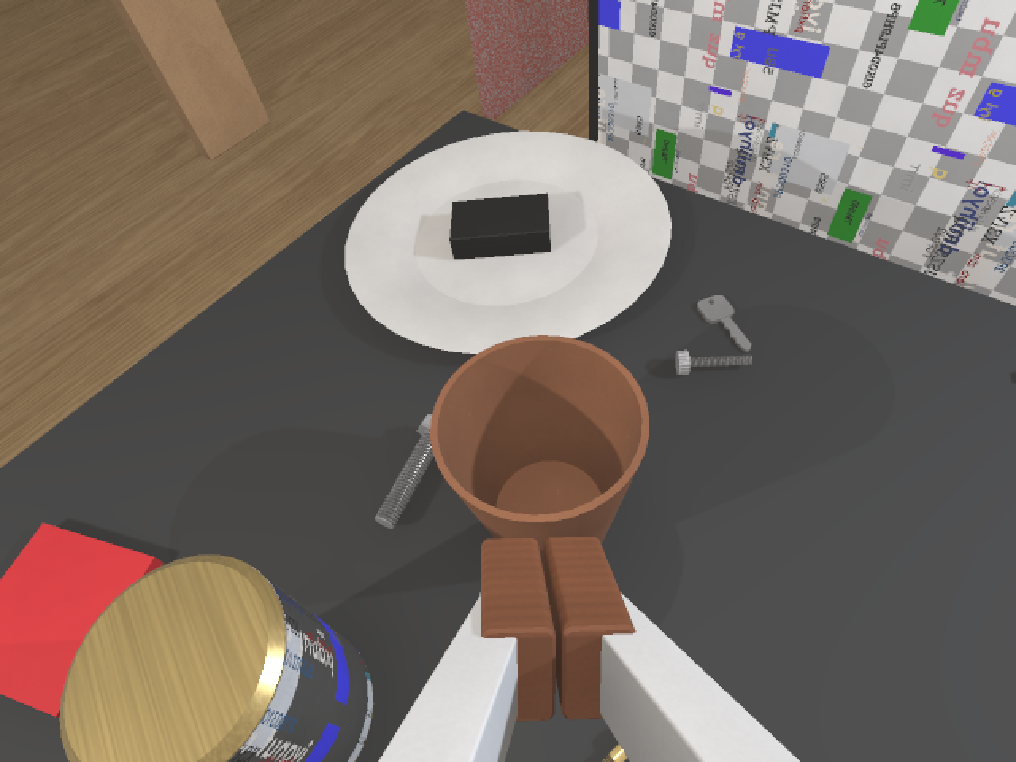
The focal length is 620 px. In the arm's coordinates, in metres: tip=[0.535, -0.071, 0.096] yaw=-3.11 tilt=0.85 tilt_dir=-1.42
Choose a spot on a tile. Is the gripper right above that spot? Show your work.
Tile: pixel (43, 615)
Going straight down, the gripper lands at: (569, 720)
Gap right in the picture: about -0.266 m
Gap up in the picture: about 0.059 m
Picture right, in the arm's axes = (cos(yaw), sin(yaw)) = (cos(-3.11), sin(-3.11)) = (-1.000, -0.032)
Picture up, in the arm's axes = (-sin(yaw), cos(yaw)) = (0.032, -1.000)
Move = gap right * picture right + gap up * picture up = -0.266 * (-1.000, -0.032) + 0.059 * (0.032, -1.000) = (0.268, -0.050) m
New position = tip + move = (0.535, -0.071) + (0.268, -0.050) = (0.803, -0.121) m
Length of the move = sqrt(0.268^2 + (-0.050)^2) = 0.273 m
Lined up (within 0.02 m)? 0.273 >= 0.02, so no
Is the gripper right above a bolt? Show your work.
Bolt: pixel (407, 478)
Going straight down, the gripper lands at: (569, 720)
Gap right in the picture: about -0.076 m
Gap up in the picture: about 0.117 m
Picture right, in the arm's axes = (cos(yaw), sin(yaw)) = (cos(-3.11), sin(-3.11)) = (-1.000, -0.032)
Picture up, in the arm's axes = (-sin(yaw), cos(yaw)) = (0.032, -1.000)
Move = gap right * picture right + gap up * picture up = -0.076 * (-1.000, -0.032) + 0.117 * (0.032, -1.000) = (0.080, -0.115) m
New position = tip + move = (0.535, -0.071) + (0.080, -0.115) = (0.615, -0.186) m
Length of the move = sqrt(0.080^2 + (-0.115)^2) = 0.140 m
Lined up (within 0.02 m)? 0.140 >= 0.02, so no
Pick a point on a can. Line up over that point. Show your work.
Can: pixel (213, 675)
Going straight down, the gripper lands at: (569, 720)
Gap right in the picture: about -0.108 m
Gap up in the picture: about 0.003 m
Picture right, in the arm's axes = (cos(yaw), sin(yaw)) = (cos(-3.11), sin(-3.11)) = (-1.000, -0.032)
Picture up, in the arm's axes = (-sin(yaw), cos(yaw)) = (0.032, -1.000)
Move = gap right * picture right + gap up * picture up = -0.108 * (-1.000, -0.032) + 0.003 * (0.032, -1.000) = (0.108, 0.000) m
New position = tip + move = (0.535, -0.071) + (0.108, 0.000) = (0.643, -0.071) m
Length of the move = sqrt(0.108^2 + 0.000^2) = 0.108 m
Lined up before the move (within 0.02 m)? 0.108 >= 0.02, so no
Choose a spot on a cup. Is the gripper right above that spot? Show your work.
Cup: pixel (540, 437)
Going straight down, the gripper lands at: (569, 720)
Gap right in the picture: about -0.002 m
Gap up in the picture: about 0.130 m
Picture right, in the arm's axes = (cos(yaw), sin(yaw)) = (cos(-3.11), sin(-3.11)) = (-1.000, -0.032)
Picture up, in the arm's axes = (-sin(yaw), cos(yaw)) = (0.032, -1.000)
Move = gap right * picture right + gap up * picture up = -0.002 * (-1.000, -0.032) + 0.130 * (0.032, -1.000) = (0.006, -0.130) m
New position = tip + move = (0.535, -0.071) + (0.006, -0.130) = (0.541, -0.201) m
Length of the move = sqrt(0.006^2 + (-0.130)^2) = 0.130 m
Lined up (within 0.02 m)? 0.130 >= 0.02, so no
